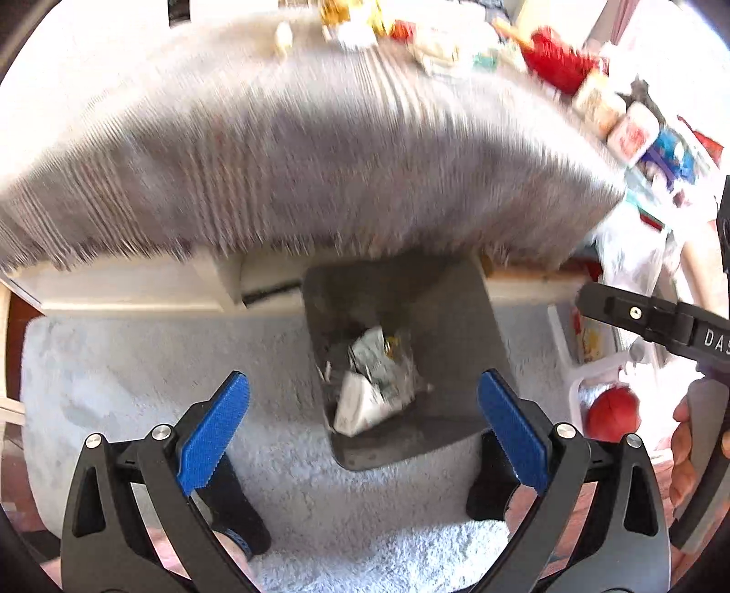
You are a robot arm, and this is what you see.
The distance from the camera to pixel (x=555, y=268) exceeds that to pixel (x=171, y=169) by 19.0 centimetres.
The distance from the camera to pixel (x=434, y=337) exceeds that to pixel (x=398, y=141) by 12.3 centimetres.
The distance from the camera to pixel (x=295, y=500) exceeds that to pixel (x=546, y=125) by 14.9 centimetres.
Pixel (x=555, y=268) and pixel (x=546, y=125) sit about 20.8 centimetres from each other.
The estimated depth of pixel (x=492, y=233) from the camera is 26.9 centimetres.
